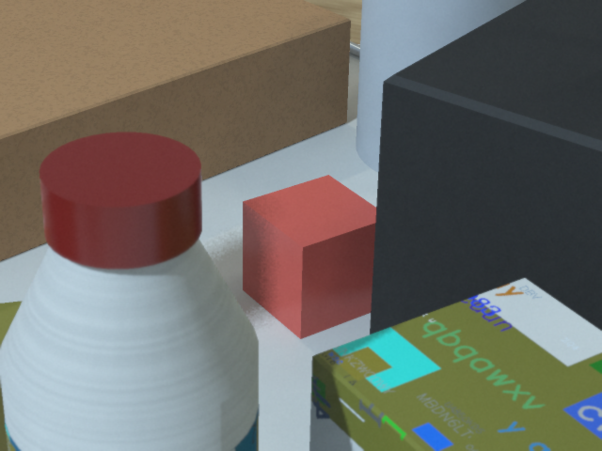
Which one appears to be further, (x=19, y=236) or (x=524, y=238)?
(x=19, y=236)

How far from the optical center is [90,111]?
1.589ft

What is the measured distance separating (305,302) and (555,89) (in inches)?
4.24

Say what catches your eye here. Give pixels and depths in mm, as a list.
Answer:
- cube (309, 255): 432 mm

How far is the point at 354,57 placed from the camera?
644 millimetres

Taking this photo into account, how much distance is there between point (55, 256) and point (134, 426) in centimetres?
3.5

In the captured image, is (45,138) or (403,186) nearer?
(403,186)

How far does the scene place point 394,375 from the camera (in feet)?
0.993

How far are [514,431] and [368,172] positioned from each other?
268 millimetres

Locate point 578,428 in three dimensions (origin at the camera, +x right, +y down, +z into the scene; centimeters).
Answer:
(5.8, 4.2, 28.8)

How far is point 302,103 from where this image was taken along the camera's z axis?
22.00 inches

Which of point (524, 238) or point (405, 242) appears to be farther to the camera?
point (405, 242)

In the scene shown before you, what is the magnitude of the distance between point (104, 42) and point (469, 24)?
14.0 cm

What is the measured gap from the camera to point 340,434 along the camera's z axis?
30.8 cm

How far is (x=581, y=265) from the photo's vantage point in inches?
14.80

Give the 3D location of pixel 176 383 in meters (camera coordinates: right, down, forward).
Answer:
(-0.023, 0.030, 0.259)

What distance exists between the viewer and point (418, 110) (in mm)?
389

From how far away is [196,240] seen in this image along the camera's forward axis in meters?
0.261
